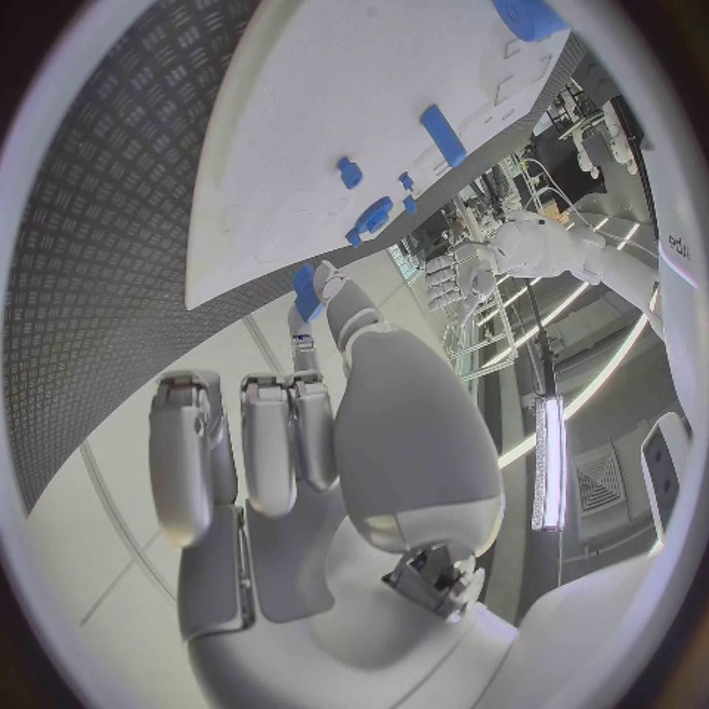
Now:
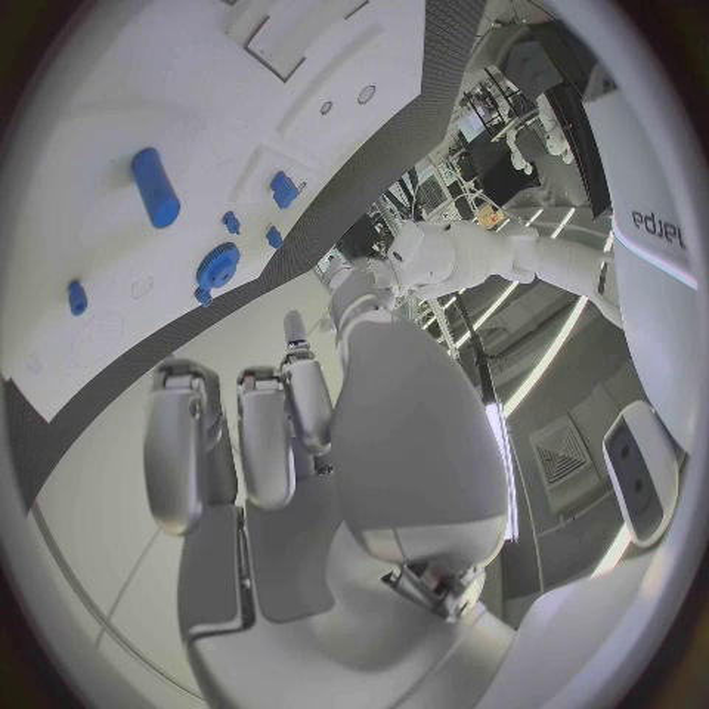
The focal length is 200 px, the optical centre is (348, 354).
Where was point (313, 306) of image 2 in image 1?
[385, 282]
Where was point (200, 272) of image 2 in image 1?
[363, 216]
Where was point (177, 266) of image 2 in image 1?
[357, 203]
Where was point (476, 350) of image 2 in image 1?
[542, 346]
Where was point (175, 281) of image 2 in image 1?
[347, 216]
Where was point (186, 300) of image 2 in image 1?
[336, 239]
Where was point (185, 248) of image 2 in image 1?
[371, 190]
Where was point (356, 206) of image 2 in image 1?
[452, 191]
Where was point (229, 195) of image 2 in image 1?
[415, 159]
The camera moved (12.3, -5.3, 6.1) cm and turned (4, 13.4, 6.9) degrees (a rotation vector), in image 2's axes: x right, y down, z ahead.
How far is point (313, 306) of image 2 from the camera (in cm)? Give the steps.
Match in image 1: (385, 282)
Lens distortion: too large to triangulate
Depth ~ 130.6 cm
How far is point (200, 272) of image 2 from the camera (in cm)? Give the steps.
Match in image 1: (363, 216)
Lens distortion: too large to triangulate
Depth ~ 19.4 cm
